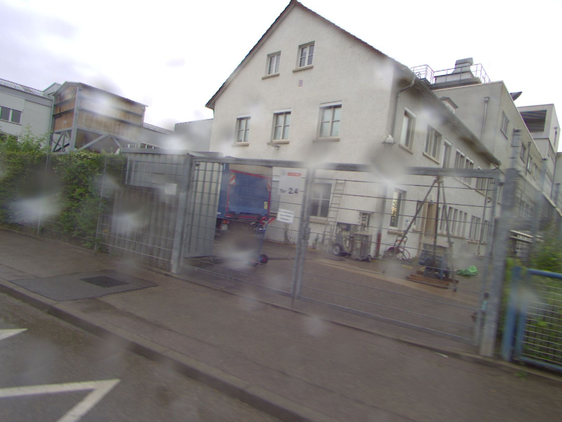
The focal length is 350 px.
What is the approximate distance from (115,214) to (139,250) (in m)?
1.10

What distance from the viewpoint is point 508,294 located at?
4.24m

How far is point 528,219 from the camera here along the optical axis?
4706 mm

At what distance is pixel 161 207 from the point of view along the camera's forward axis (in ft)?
23.1

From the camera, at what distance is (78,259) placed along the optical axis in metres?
7.26

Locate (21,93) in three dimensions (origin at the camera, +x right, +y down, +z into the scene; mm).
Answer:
(-33524, -14558, 46291)

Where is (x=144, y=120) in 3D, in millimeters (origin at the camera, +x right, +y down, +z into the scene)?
(-5408, -3444, 14051)

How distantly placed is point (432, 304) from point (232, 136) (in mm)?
14723

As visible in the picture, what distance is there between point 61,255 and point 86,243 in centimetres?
68

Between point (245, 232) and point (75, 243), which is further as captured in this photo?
point (245, 232)

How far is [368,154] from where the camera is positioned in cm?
1318

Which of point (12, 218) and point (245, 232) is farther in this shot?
point (245, 232)

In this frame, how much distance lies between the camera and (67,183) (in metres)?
8.66

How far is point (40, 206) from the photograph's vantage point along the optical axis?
9420mm

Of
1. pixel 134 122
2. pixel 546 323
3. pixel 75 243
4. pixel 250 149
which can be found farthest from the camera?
pixel 250 149

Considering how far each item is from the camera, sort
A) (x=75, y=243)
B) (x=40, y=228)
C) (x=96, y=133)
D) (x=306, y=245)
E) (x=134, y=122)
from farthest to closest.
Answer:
(x=134, y=122), (x=96, y=133), (x=40, y=228), (x=75, y=243), (x=306, y=245)

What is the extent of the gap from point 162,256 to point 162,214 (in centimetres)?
80

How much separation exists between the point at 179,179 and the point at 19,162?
19.9 feet

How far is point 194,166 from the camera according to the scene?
21.7 ft

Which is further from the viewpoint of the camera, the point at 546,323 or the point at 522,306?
the point at 522,306

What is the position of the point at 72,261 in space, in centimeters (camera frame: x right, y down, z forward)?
(-415, 97, 702)

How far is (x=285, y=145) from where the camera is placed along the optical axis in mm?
16176

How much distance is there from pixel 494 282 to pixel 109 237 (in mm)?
7405
